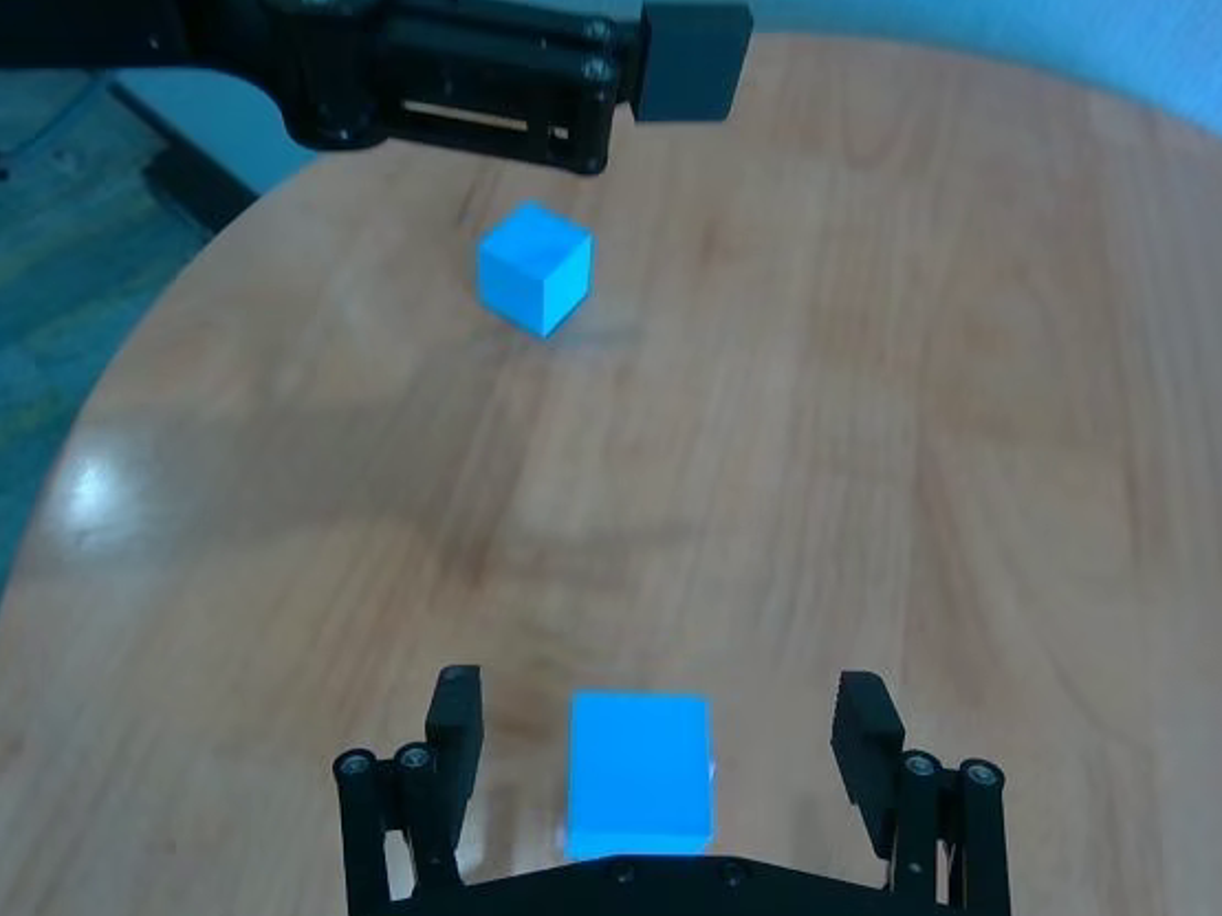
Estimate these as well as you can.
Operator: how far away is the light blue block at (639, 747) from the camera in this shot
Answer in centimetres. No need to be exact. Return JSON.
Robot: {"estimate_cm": 22}
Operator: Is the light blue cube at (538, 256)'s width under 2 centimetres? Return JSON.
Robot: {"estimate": false}
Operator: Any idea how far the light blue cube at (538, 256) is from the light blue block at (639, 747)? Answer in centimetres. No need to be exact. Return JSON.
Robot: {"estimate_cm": 17}
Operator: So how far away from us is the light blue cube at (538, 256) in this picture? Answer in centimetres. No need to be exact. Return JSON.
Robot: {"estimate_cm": 31}
